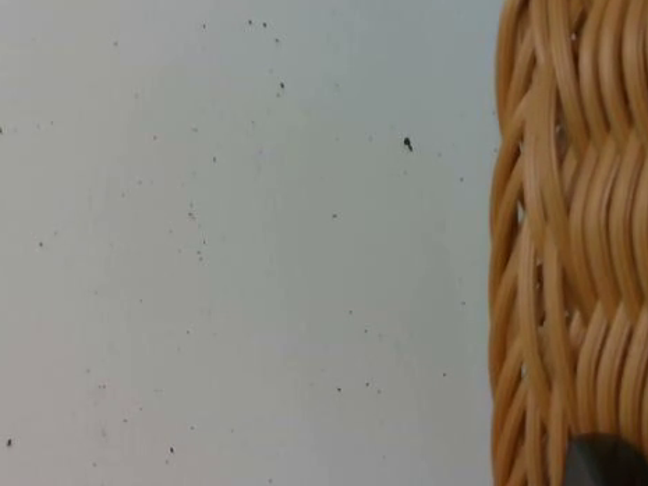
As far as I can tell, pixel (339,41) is twenty-four centimetres from the camera.
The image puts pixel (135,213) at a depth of twenty-two centimetres.
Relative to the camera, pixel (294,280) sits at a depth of twenty-three centimetres.
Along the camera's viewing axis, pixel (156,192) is twenty-two centimetres out.
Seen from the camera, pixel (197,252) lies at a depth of twenty-two centimetres.
